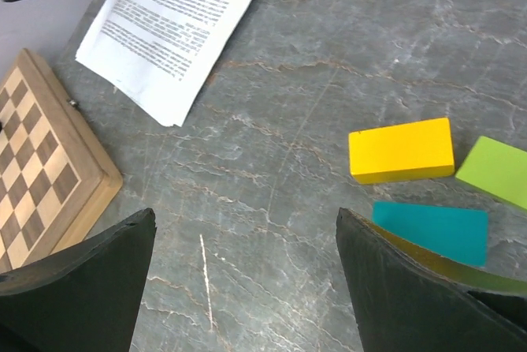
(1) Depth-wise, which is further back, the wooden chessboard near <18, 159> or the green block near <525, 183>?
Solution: wooden chessboard
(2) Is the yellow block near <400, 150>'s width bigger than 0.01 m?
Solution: Yes.
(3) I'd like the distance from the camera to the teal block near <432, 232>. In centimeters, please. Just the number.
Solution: 16.1
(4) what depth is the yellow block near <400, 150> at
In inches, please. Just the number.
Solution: 6.9
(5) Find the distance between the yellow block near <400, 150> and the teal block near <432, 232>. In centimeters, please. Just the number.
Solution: 4.4
